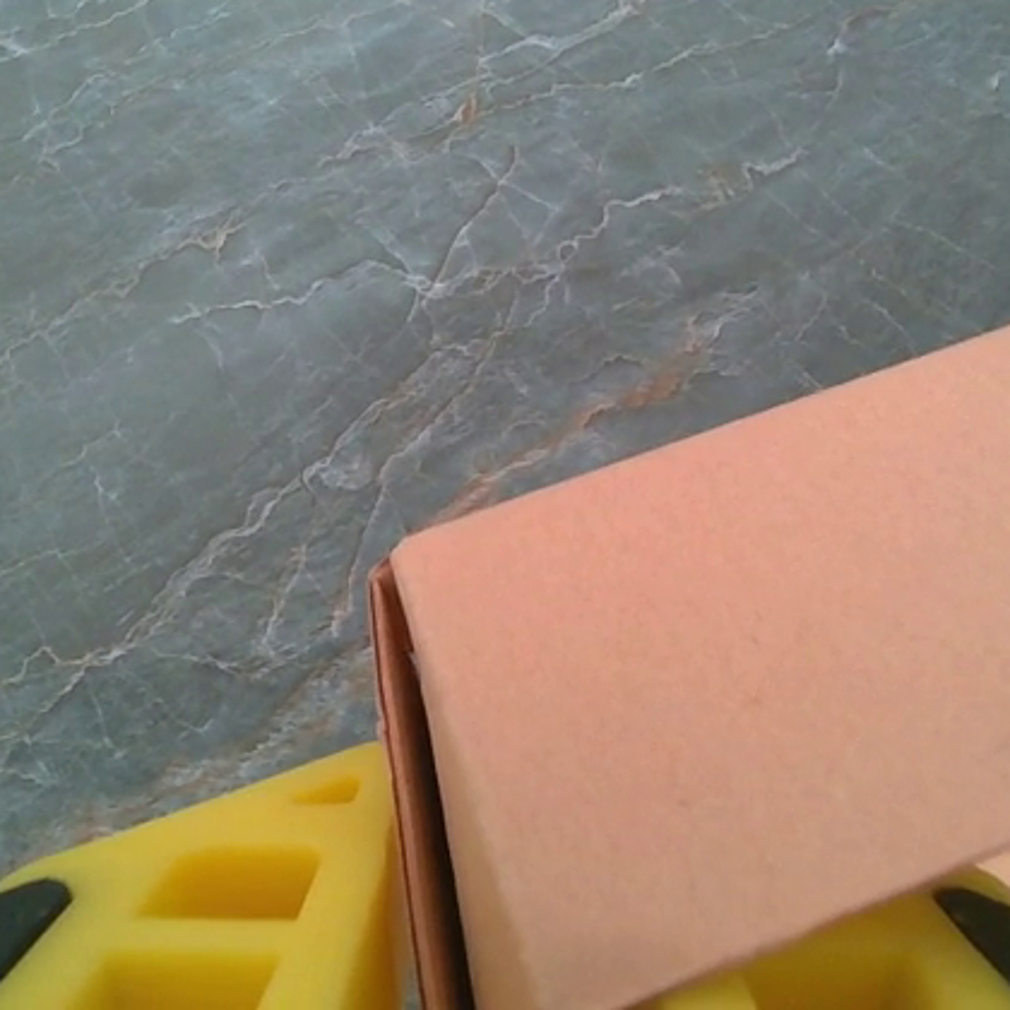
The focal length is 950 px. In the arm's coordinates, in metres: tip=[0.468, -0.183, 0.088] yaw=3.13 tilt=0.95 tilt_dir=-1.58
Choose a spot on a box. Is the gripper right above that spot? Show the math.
Box: pixel (835, 652)
Where the gripper would land: (498, 785)
Offset right in the image ~ 0.023 m
Offset up in the image ~ 0.003 m
Image right, in the arm's axes = (cos(yaw), sin(yaw)) = (cos(3.13), sin(3.13)) = (-1.000, 0.012)
Image up, in the arm's axes = (-sin(yaw), cos(yaw)) = (-0.012, -1.000)
Move = offset right * image right + offset up * image up = 0.023 * (-1.000, 0.012) + 0.003 * (-0.012, -1.000) = (-0.023, -0.003) m
Target = tip + move = (0.468, -0.183) + (-0.023, -0.003) = (0.445, -0.186) m
Distance to move = sqrt((-0.023)**2 + (-0.003)**2) = 0.023 m
Lined up (within 0.02 m)? 0.023 >= 0.02, so no
